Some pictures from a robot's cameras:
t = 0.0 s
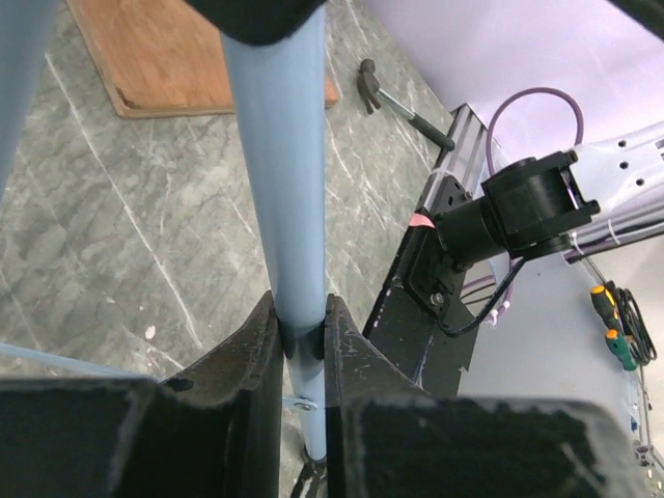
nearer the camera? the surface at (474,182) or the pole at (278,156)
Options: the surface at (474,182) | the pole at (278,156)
the pole at (278,156)
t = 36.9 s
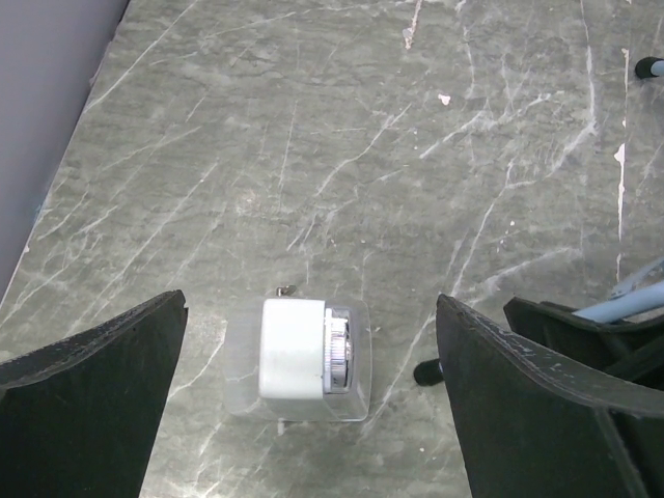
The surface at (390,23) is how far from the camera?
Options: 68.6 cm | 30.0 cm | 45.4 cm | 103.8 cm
45.4 cm
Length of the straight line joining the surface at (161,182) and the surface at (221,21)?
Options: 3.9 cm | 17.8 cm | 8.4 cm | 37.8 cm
17.8 cm
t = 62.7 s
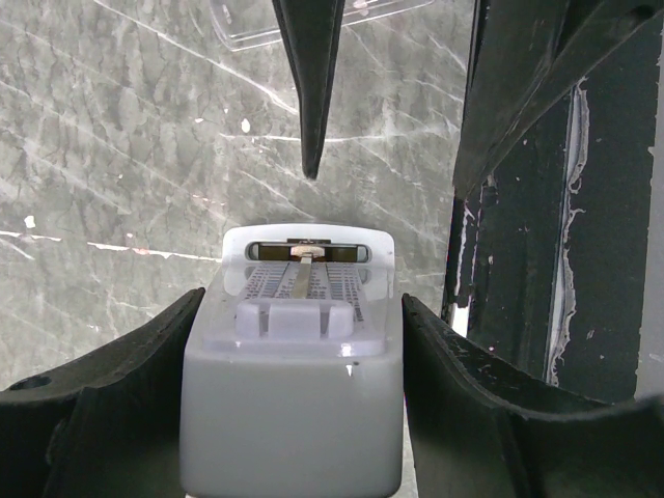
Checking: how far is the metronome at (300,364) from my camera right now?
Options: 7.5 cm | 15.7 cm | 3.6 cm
7.5 cm
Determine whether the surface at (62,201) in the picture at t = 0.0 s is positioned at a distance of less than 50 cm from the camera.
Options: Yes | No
Yes
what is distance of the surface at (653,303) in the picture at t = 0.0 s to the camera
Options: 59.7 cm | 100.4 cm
100.4 cm
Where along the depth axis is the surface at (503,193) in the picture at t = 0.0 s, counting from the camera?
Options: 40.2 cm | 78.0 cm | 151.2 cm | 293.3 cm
40.2 cm
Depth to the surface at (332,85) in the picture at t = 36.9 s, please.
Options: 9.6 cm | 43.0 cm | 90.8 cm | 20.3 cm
43.0 cm
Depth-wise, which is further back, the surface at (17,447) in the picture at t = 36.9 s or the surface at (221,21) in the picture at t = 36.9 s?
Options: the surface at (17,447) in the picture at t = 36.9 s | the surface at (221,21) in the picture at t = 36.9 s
the surface at (221,21) in the picture at t = 36.9 s
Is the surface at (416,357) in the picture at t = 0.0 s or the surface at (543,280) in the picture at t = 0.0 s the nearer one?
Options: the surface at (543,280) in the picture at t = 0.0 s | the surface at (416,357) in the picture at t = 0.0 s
the surface at (416,357) in the picture at t = 0.0 s
